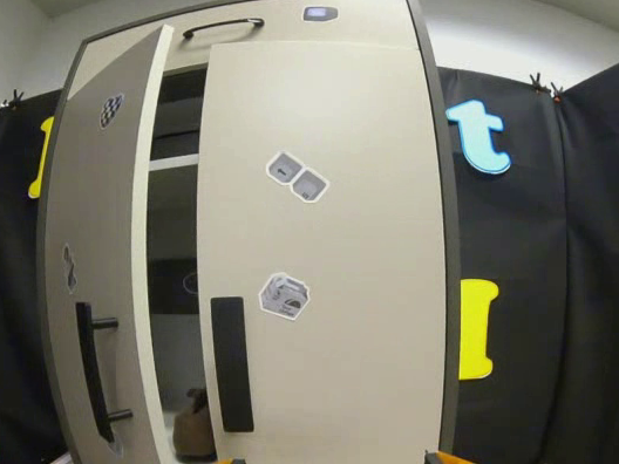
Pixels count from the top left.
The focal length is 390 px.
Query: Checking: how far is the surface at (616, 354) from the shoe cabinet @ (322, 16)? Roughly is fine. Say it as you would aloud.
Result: One thousand one hundred sixty-three millimetres.
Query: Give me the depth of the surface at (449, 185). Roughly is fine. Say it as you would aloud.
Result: Three hundred ninety-seven millimetres.
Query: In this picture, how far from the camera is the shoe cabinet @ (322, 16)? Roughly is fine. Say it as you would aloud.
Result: Four hundred fifty-four millimetres.
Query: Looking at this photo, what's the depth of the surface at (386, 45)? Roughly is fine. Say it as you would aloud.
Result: Four hundred thirty-seven millimetres.
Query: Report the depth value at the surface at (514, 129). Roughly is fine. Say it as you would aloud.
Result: One thousand one hundred seven millimetres.
